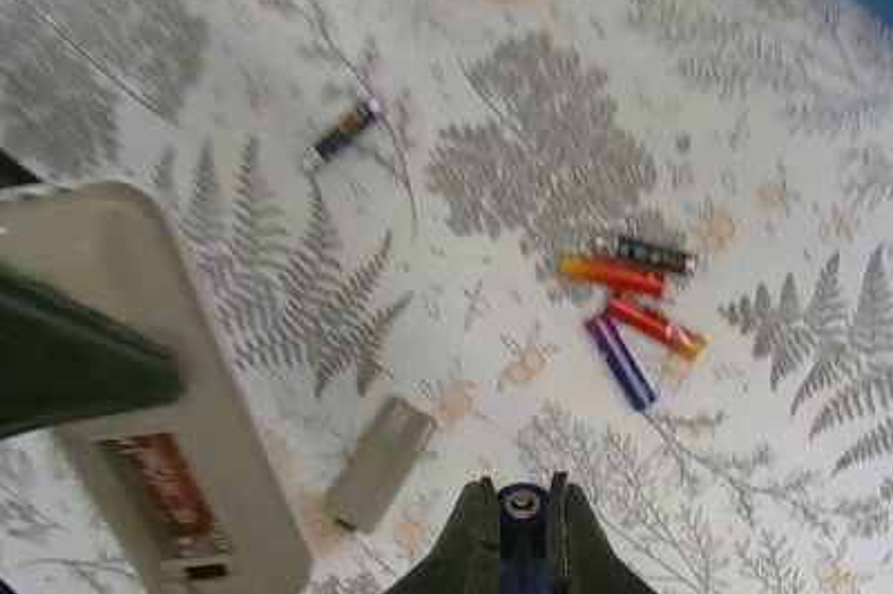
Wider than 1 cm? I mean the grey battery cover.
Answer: yes
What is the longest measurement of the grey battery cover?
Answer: 5.8 cm
